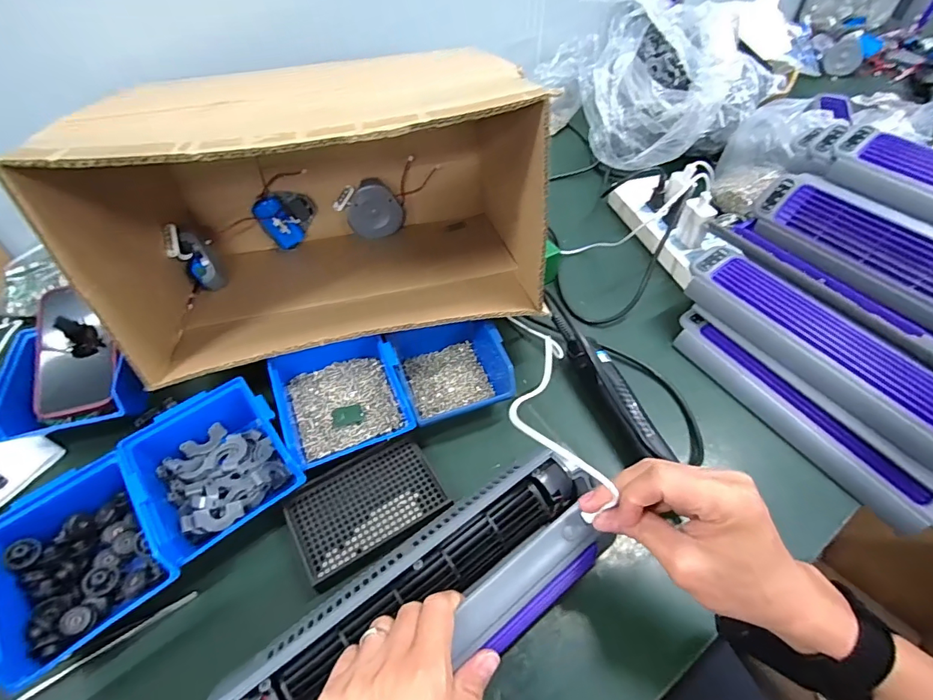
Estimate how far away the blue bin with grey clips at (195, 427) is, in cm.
42.7
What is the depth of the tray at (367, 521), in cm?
43.2
